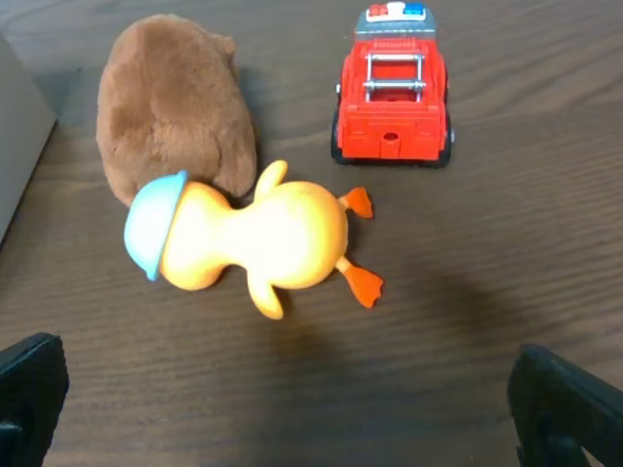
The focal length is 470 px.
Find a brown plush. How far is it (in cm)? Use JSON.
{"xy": [175, 123], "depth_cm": 23.1}
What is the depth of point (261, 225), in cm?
20.5
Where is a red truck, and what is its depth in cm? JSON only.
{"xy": [391, 121], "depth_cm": 23.5}
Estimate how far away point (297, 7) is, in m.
0.40
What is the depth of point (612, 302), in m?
0.20
